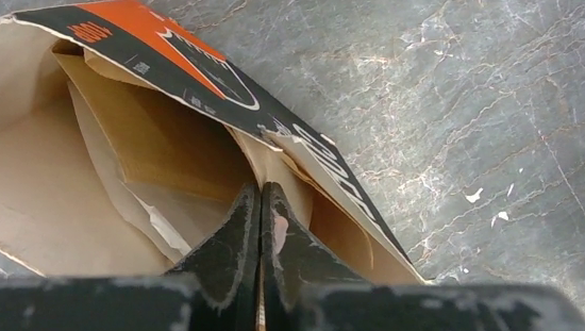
Input: Which is farther from the spot the photo was taken from, the point at (x=243, y=118) or the point at (x=182, y=205)?
Output: The point at (x=182, y=205).
Input: Can you estimate how far the point at (x=574, y=129) is from the point at (x=243, y=118)? No need to be exact.
Output: 9 in.
Input: Is the point at (x=572, y=209) or is the point at (x=83, y=118) the farther one from the camera?
Output: The point at (x=572, y=209).
